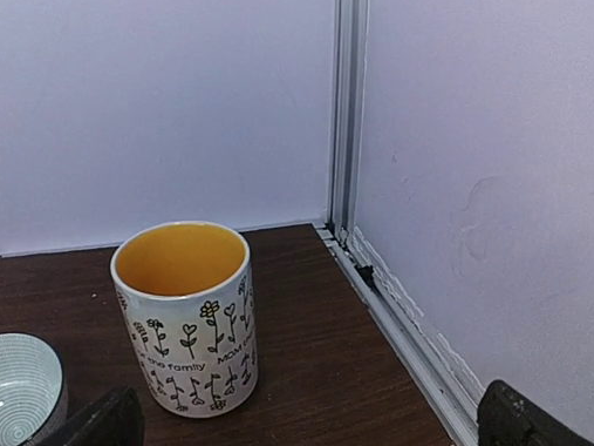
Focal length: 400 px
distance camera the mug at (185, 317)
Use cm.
roughly 20.9 cm

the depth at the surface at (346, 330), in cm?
roughly 35.1 cm

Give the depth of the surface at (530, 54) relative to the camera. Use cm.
roughly 21.5 cm

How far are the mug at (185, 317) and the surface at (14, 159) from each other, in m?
roughly 0.376 m

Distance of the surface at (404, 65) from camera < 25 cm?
no

